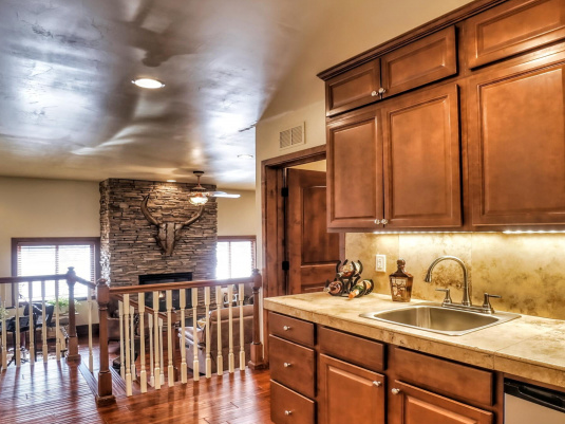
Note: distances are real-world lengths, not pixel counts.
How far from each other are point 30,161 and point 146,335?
3.00 m

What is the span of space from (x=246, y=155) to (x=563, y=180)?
449 cm

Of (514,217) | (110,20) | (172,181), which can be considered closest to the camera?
(514,217)

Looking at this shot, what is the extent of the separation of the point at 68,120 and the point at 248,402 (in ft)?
9.37

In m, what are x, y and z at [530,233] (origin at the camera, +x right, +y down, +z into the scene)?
(1.19, 0.10, 1.95)

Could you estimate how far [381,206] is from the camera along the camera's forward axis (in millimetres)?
2353

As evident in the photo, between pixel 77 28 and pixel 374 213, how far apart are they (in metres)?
1.78

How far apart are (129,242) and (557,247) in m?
7.05

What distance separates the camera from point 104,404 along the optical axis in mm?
3403

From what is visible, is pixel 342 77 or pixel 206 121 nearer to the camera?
pixel 342 77

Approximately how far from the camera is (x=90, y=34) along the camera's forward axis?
235 centimetres

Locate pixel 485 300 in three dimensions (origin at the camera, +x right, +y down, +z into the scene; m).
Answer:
(1.02, 0.45, 2.07)

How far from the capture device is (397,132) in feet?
7.42

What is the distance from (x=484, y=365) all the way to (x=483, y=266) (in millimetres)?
830

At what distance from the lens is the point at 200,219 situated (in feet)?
27.6

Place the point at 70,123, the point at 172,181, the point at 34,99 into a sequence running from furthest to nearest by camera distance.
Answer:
the point at 172,181, the point at 70,123, the point at 34,99

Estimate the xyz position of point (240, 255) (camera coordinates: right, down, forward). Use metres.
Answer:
(-0.93, 1.01, 10.07)

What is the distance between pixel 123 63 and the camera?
2728mm

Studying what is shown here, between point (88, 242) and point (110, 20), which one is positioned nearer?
point (110, 20)

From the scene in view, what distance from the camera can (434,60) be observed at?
2.07 m

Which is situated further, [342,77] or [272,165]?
[272,165]

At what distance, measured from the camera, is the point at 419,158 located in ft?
7.01

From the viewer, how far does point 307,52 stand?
8.33 feet
